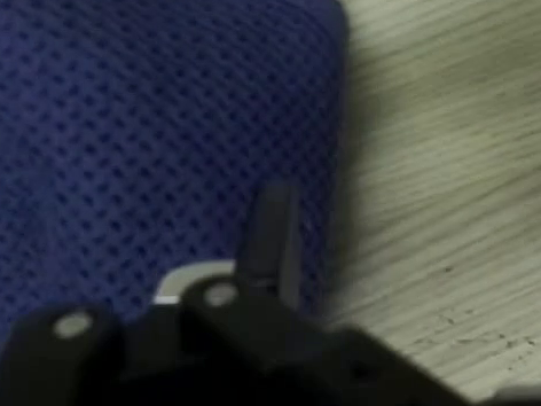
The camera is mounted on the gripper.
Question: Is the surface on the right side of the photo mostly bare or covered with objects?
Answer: It is mostly bare, with just a few small dark specks on it.

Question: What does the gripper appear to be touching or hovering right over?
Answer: Blue textured fabric

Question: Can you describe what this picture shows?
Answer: A close-up view past a dark gripper shows a blue, dimpled fabric item lying on a pale, wood-grain surface.

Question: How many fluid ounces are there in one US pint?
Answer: There are 16 US fluid ounces in one US pint.

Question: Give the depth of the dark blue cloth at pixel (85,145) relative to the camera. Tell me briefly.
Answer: From the viewpoint of this photo, the dark blue cloth at pixel (85,145) is 18.7cm away.

